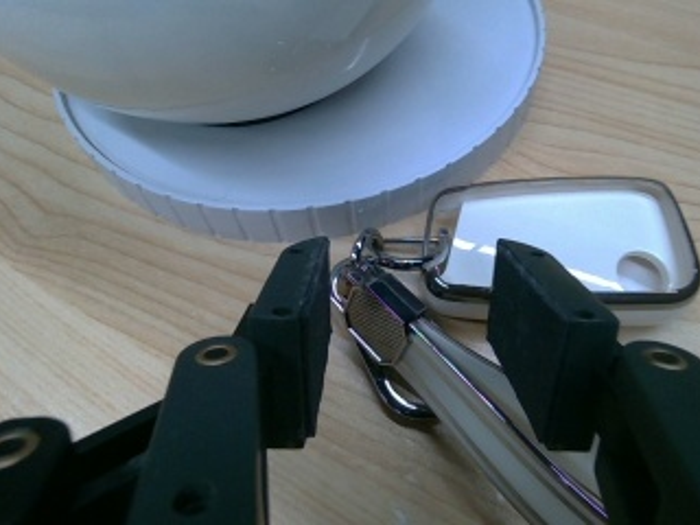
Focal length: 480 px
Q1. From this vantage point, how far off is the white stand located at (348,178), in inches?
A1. Estimated at 5.2 inches.

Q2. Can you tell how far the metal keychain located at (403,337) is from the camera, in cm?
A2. Its depth is about 10.3 centimetres.

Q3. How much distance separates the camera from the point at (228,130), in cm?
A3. Roughly 14.4 centimetres from the viewpoint.

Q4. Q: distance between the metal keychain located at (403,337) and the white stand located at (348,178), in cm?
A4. ~5.0 centimetres

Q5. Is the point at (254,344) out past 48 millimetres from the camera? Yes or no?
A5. yes

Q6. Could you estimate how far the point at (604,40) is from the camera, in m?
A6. It's about 0.172 metres away.

